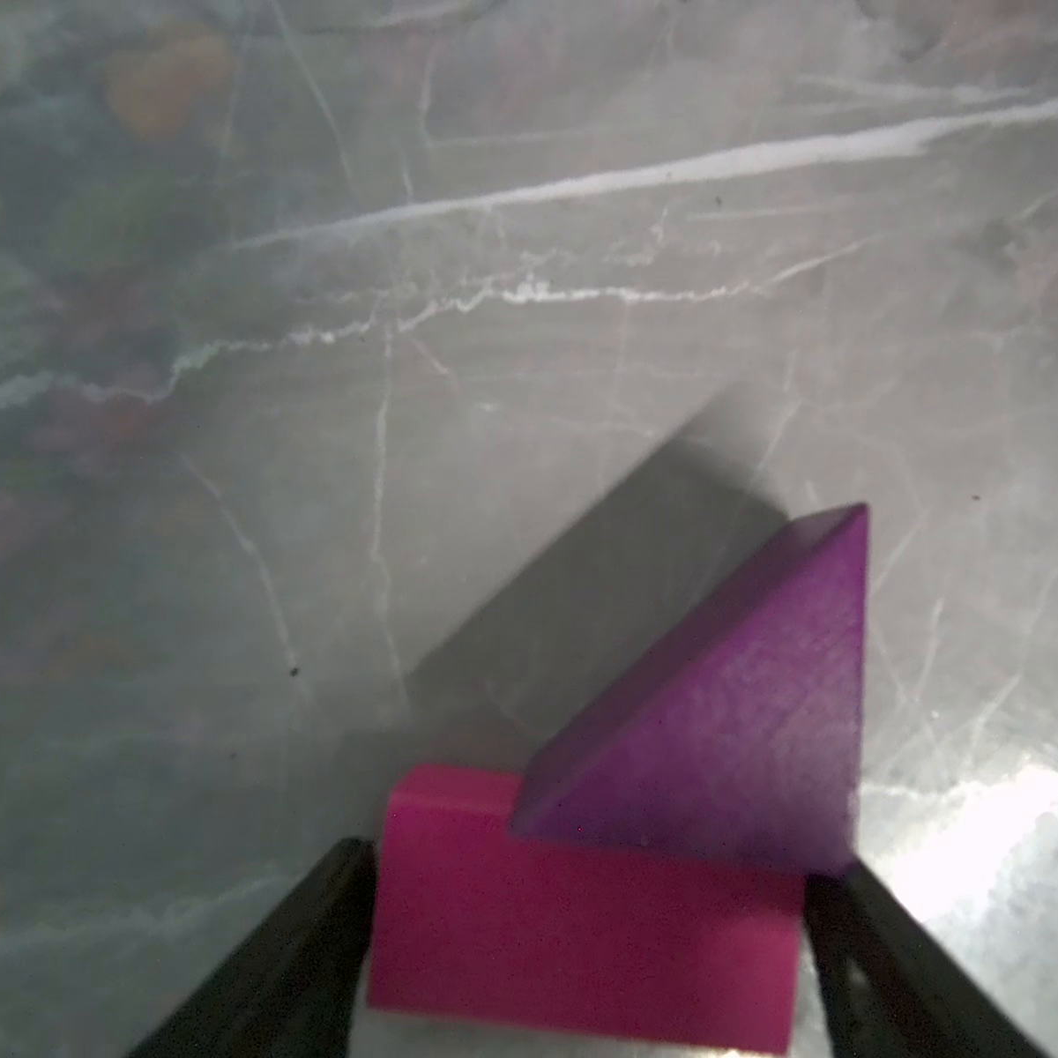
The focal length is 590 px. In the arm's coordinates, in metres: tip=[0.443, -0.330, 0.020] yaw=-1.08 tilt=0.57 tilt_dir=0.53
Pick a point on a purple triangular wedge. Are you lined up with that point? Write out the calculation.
Purple triangular wedge: at (716, 732)
Where the gripper would land: (603, 866)
Error right in the picture: about 0.016 m
Error up in the picture: about 0.023 m
Picture right, in the arm's axes = (cos(yaw), sin(yaw)) = (cos(-1.08), sin(-1.08)) = (0.471, -0.882)
Picture up, in the arm's axes = (-sin(yaw), cos(yaw)) = (0.882, 0.471)
Move = error right * picture right + error up * picture up = 0.016 * (0.471, -0.882) + 0.023 * (0.882, 0.471) = (0.028, -0.003) m
Target = tip + move = (0.443, -0.330) + (0.028, -0.003) = (0.471, -0.333) m
Length of the move = sqrt(0.028^2 + (-0.003)^2) = 0.028 m
Lined up (within 0.02 m)? 0.028 >= 0.02, so no
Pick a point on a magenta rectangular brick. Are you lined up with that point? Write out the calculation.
Magenta rectangular brick: at (577, 942)
Where the gripper would land: (603, 866)
Error right in the picture: about -0.003 m
Error up in the picture: about -0.004 m
Picture right, in the arm's axes = (cos(yaw), sin(yaw)) = (cos(-1.08), sin(-1.08)) = (0.471, -0.882)
Picture up, in the arm's axes = (-sin(yaw), cos(yaw)) = (0.882, 0.471)
Move = error right * picture right + error up * picture up = -0.003 * (0.471, -0.882) + (-0.004) * (0.882, 0.471) = (-0.005, 0.001) m
Target = tip + move = (0.443, -0.330) + (-0.005, 0.001) = (0.438, -0.329) m
Length of the move = sqrt((-0.005)^2 + 0.001^2) = 0.005 m
Lined up (within 0.02 m)? 0.005 < 0.02, so yes
